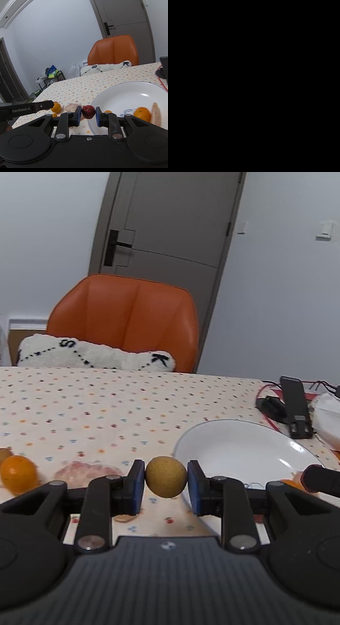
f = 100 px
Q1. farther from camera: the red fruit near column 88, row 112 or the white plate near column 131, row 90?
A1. The white plate

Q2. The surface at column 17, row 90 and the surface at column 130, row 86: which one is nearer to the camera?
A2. The surface at column 130, row 86

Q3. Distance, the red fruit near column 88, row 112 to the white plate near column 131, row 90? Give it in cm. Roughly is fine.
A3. 19 cm

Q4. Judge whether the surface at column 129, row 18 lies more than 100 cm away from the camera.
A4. Yes

